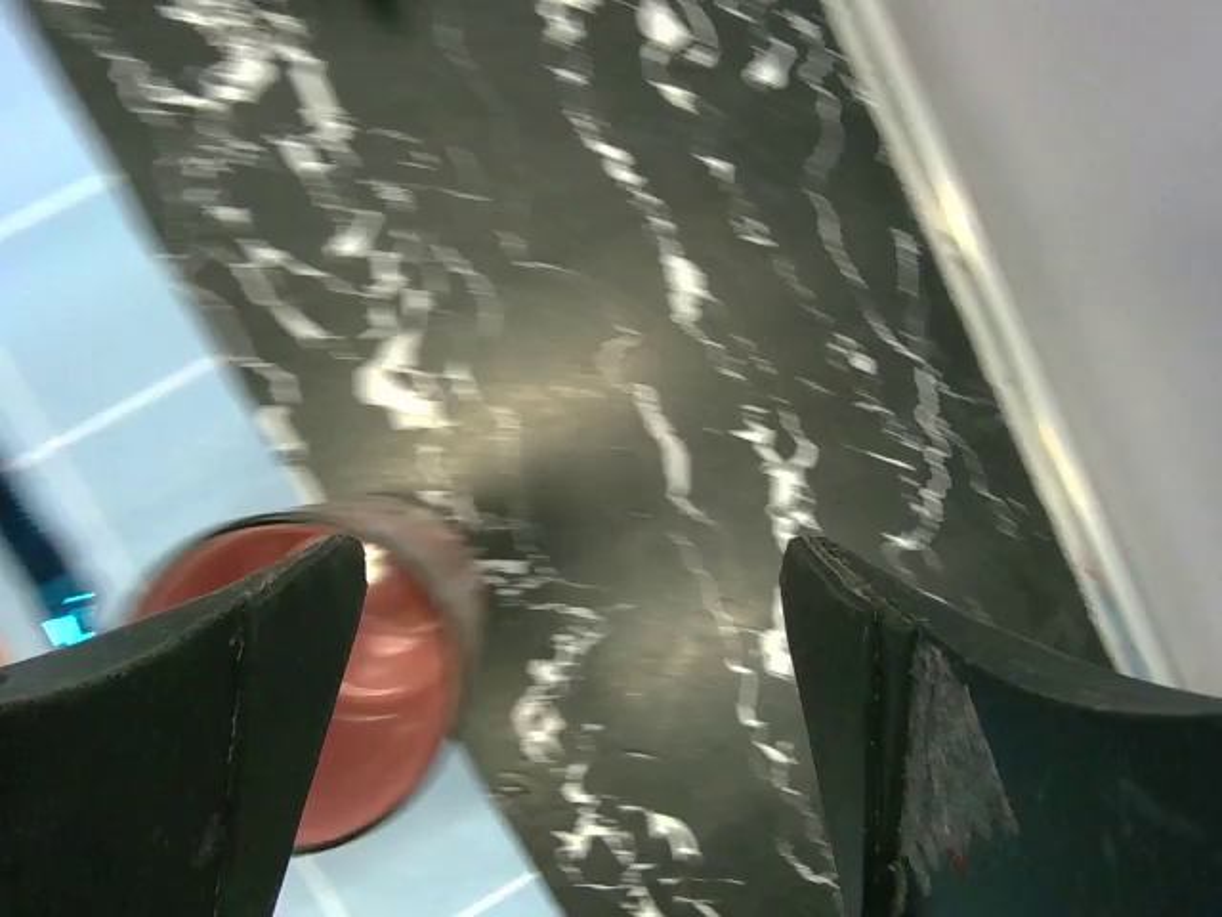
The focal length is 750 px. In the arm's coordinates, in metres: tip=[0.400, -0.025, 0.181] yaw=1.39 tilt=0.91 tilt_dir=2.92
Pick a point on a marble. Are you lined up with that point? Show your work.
Marble: at (569, 268)
Going straight down, the gripper lands at: (560, 517)
Offset right in the image: about 0.003 m
Offset up in the image: about 0.102 m
Image right, in the arm's axes = (cos(yaw), sin(yaw)) = (cos(1.39), sin(1.39)) = (0.180, 0.984)
Image up, in the arm's axes = (-sin(yaw), cos(yaw)) = (-0.984, 0.180)
Move = offset right * image right + offset up * image up = 0.003 * (0.180, 0.984) + 0.102 * (-0.984, 0.180) = (-0.100, 0.021) m
Goal = tip + move = (0.400, -0.025) + (-0.100, 0.021) = (0.300, -0.004) m
Length of the move = sqrt((-0.100)^2 + 0.021^2) = 0.102 m
Lined up (within 0.02 m)? 0.102 >= 0.02, so no
